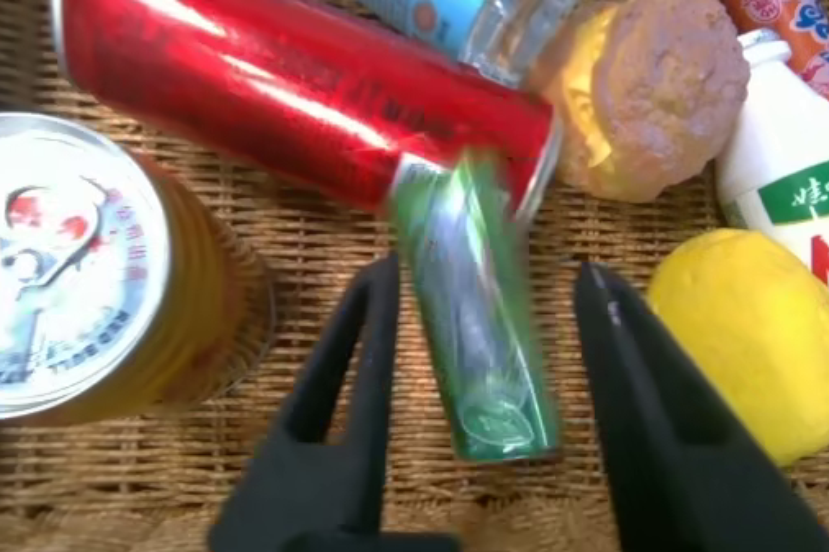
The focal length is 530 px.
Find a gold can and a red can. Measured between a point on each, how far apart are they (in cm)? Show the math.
Gold can: pixel (66, 271), depth ≈ 10.3 cm
Red can: pixel (295, 99), depth ≈ 15.4 cm
Gap in the image plane ≈ 6.1 cm
Depth gap = 15.4 - 10.3 = 5.1 cm
Total distance = sqrt(gap in the image plane^2 + depth gap^2) = sqrt(6.1^2 + 5.1^2) = 8.0 cm
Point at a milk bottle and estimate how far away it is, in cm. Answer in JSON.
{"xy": [819, 213], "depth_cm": 18.7}
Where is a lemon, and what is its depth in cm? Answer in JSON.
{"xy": [754, 336], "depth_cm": 15.9}
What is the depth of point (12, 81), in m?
0.196
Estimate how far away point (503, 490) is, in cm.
20.4
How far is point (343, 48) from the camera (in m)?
0.157
